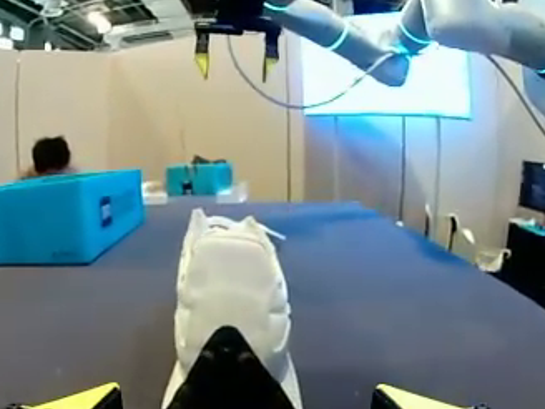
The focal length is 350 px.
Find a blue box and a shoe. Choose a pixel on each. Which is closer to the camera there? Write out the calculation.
Blue box: pixel (58, 220), depth ≈ 51.2 cm
Shoe: pixel (231, 386), depth ≈ 18.3 cm
Depths: 18.3 < 51.2
Closer to the camera: shoe
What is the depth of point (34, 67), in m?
2.006
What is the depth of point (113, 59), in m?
2.451
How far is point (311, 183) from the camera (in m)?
2.377
